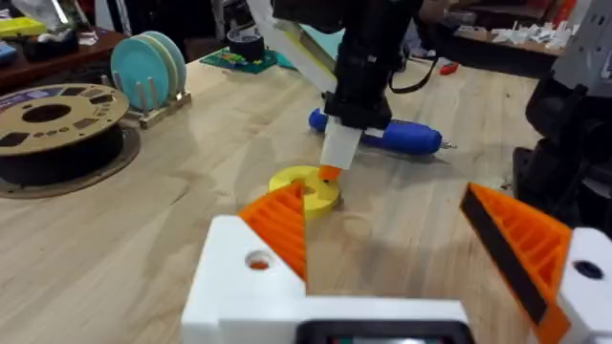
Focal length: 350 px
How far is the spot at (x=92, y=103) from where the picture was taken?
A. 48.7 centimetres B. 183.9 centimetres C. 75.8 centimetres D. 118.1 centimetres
A
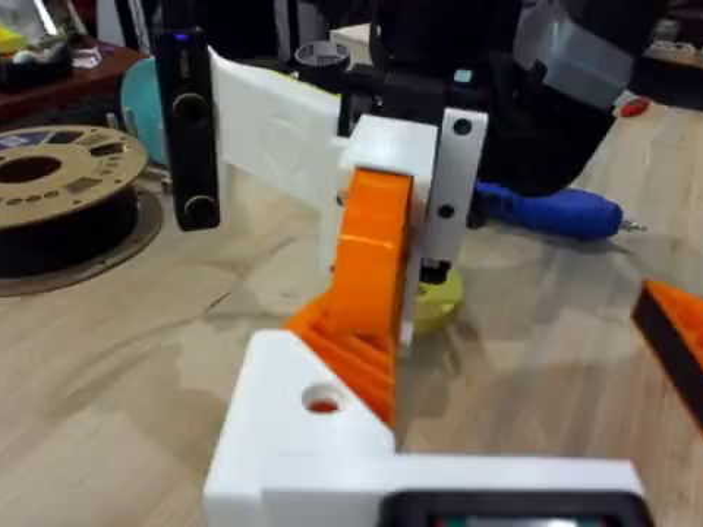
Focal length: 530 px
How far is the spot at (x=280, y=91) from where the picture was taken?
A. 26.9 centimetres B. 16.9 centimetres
A
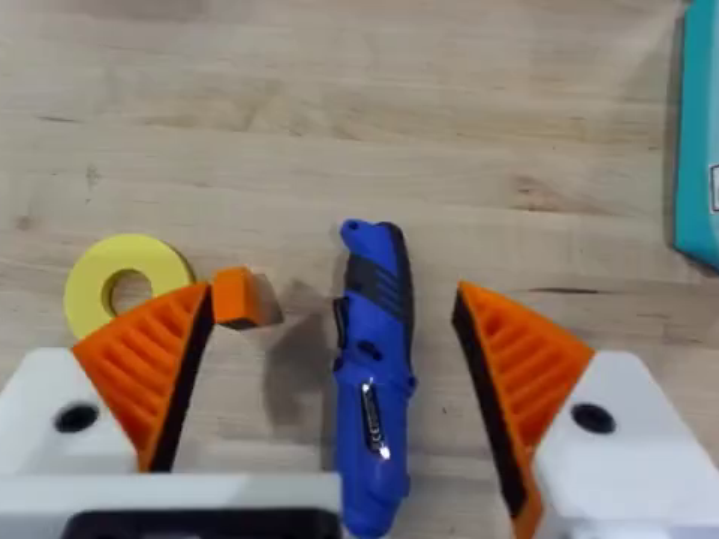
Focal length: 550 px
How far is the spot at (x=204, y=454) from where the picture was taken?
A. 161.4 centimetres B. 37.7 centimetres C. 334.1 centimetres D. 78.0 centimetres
B
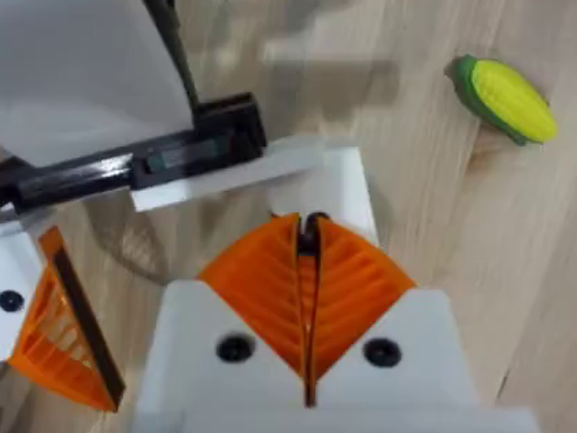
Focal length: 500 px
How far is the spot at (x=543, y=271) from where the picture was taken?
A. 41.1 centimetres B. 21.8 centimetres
A
